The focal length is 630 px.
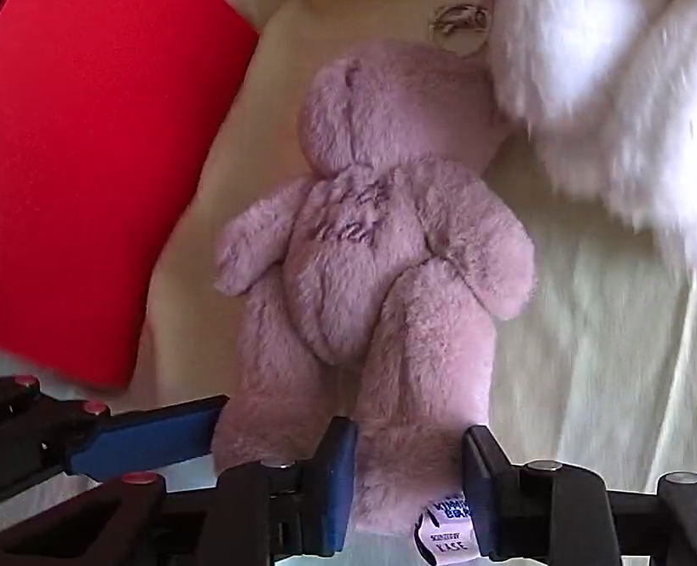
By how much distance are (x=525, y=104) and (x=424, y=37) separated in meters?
0.128

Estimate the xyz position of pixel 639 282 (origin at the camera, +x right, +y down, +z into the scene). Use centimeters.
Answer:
(8.7, 0.0, 17.7)

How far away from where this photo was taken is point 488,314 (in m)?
0.157

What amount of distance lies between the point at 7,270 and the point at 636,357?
22.2cm

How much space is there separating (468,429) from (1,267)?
0.603 ft

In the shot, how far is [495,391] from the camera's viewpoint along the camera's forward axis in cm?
18.9

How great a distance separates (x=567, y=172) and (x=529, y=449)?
0.265 feet

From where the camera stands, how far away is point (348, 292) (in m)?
0.173

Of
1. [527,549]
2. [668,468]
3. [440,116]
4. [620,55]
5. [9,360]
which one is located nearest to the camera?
[527,549]

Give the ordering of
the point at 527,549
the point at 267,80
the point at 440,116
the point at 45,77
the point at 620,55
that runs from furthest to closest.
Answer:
1. the point at 267,80
2. the point at 45,77
3. the point at 440,116
4. the point at 620,55
5. the point at 527,549

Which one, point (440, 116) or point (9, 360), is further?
point (9, 360)

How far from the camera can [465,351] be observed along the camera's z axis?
14.0cm

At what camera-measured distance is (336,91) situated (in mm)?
186

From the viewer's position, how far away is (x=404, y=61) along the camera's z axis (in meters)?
0.185

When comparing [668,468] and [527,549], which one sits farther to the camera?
[668,468]

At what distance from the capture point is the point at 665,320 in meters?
0.169

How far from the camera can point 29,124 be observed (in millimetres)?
218

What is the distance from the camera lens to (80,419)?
17.3 cm

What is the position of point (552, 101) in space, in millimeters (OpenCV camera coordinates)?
(47, -42, 139)

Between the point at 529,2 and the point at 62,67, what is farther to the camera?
the point at 62,67

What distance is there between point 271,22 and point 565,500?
0.284 metres

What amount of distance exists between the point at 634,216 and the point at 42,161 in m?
0.210

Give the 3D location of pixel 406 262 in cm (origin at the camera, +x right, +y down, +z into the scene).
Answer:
(1.6, -0.5, 17.2)
